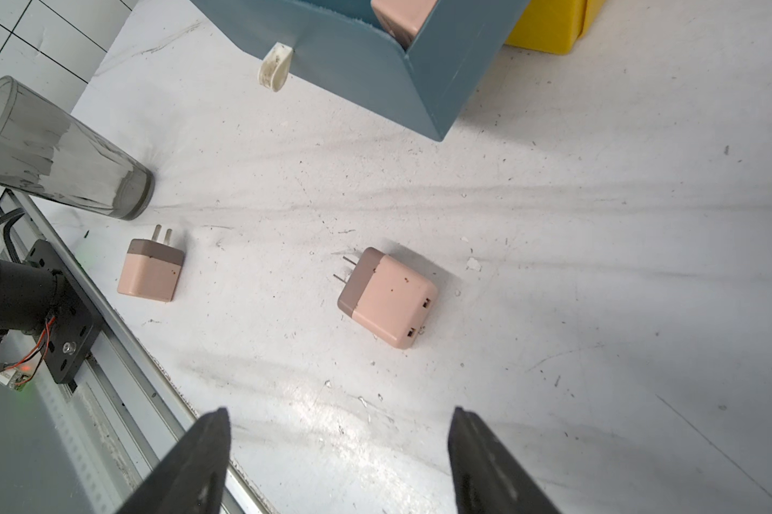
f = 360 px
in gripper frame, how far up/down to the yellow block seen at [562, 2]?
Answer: The gripper should go 101 mm up.
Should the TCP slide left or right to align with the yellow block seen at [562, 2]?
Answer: From what I can see, right.
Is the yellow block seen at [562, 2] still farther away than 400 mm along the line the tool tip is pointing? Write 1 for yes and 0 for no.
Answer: 0
